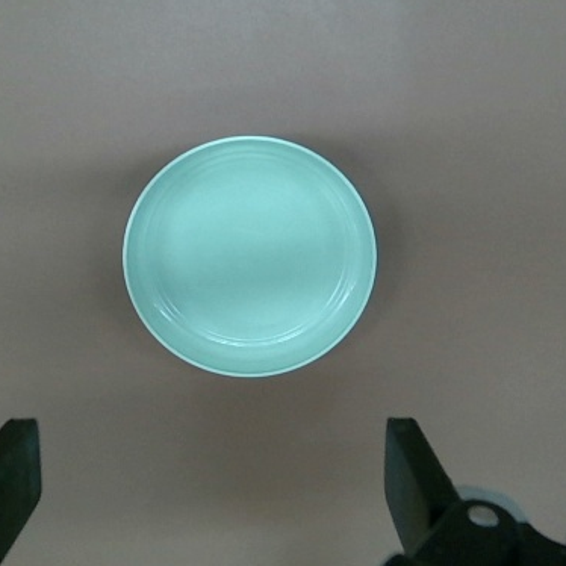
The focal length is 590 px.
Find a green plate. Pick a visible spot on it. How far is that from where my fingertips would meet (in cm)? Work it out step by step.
Where the fingertips would meet: at (214, 431), depth ≈ 16.4 cm
Green plate: at (248, 248), depth ≈ 47.9 cm
Ahead = object depth - fingertip depth = 47.9 - 16.4 = 31.5 cm
Right of the fingertips ≈ 0.8 cm
Down from the fingertips ≈ -3.0 cm
Straight-line distance = sqrt(ahead^2 + right^2 + down^2) = sqrt(31.5^2 + 0.8^2 + (-3.0)^2) = 31.7 cm
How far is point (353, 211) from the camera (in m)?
0.460
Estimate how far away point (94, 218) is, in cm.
47.6
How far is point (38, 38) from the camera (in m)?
0.444
